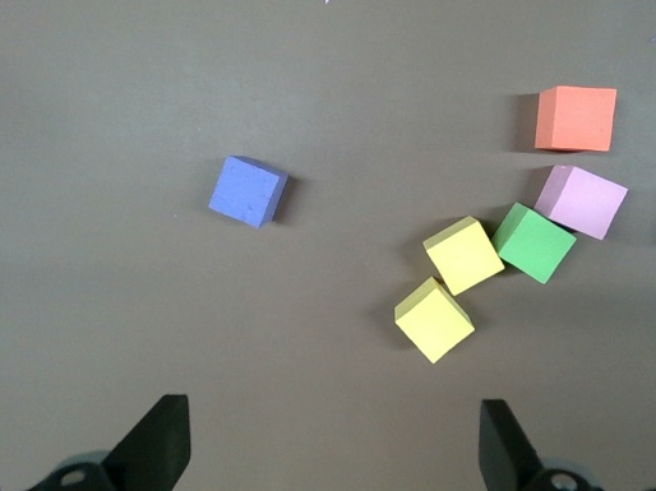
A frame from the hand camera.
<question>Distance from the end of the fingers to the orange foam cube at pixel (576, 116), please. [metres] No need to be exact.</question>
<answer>Measured from the fingertips, the orange foam cube at pixel (576, 116) is 0.44 metres away.</answer>
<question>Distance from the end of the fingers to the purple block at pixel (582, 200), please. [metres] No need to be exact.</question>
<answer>Measured from the fingertips, the purple block at pixel (582, 200) is 0.43 metres away.</answer>
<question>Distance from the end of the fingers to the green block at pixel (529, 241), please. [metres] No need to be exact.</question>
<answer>Measured from the fingertips, the green block at pixel (529, 241) is 0.41 metres away.</answer>
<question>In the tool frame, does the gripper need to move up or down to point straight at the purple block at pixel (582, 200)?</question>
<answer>To aim directly at the purple block at pixel (582, 200), the end effector must shift, in its own frame, up.</answer>
